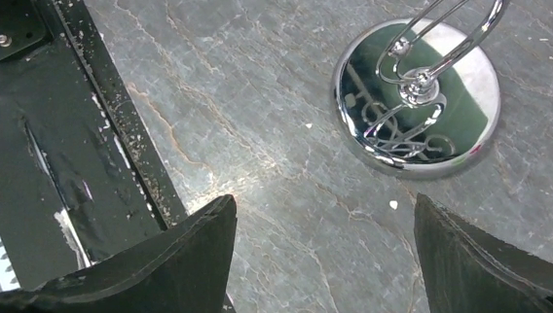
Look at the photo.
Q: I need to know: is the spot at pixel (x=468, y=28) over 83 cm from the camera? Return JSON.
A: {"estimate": false}
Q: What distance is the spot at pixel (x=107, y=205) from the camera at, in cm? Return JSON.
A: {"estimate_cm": 36.5}
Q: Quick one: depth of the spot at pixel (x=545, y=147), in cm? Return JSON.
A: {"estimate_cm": 33.2}
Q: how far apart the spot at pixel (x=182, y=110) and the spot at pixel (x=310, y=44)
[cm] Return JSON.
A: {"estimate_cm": 12.9}
